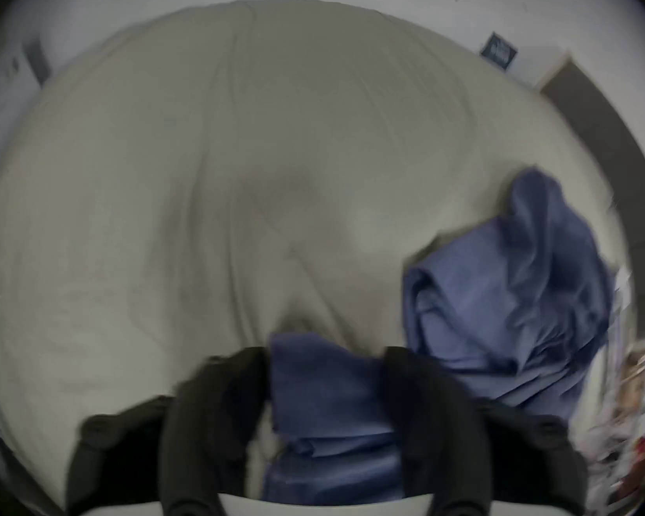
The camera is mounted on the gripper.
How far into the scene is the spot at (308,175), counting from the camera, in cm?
roughly 14.0 cm
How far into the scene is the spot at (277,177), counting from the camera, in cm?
roughly 13.5 cm
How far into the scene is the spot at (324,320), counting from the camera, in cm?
roughly 11.9 cm
